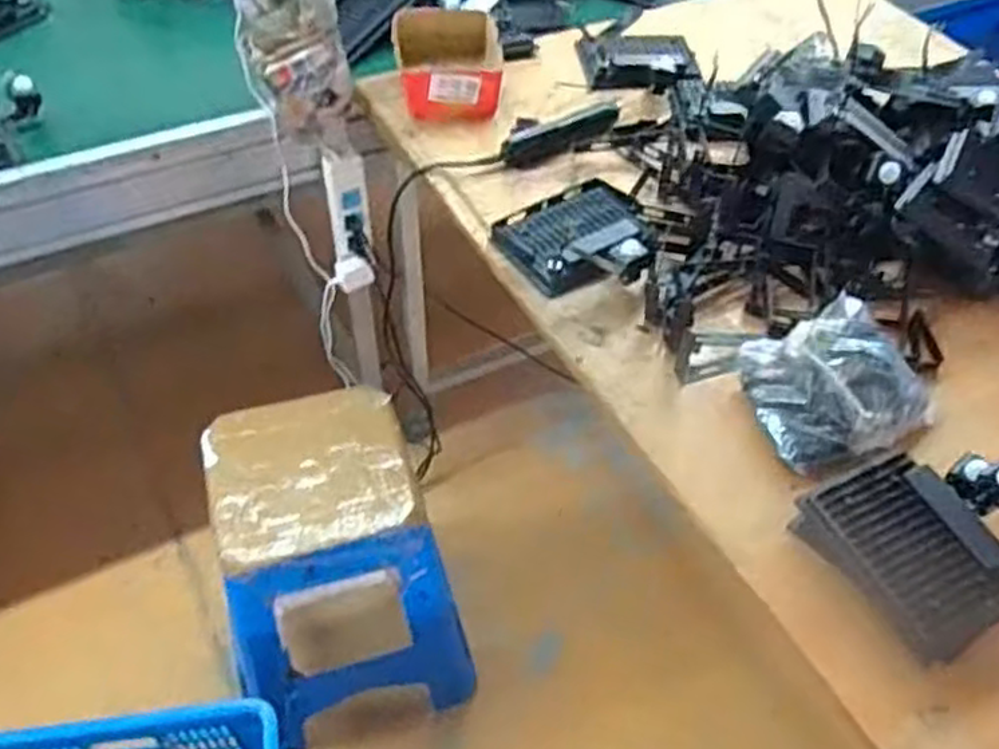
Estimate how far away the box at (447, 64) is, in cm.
130.1
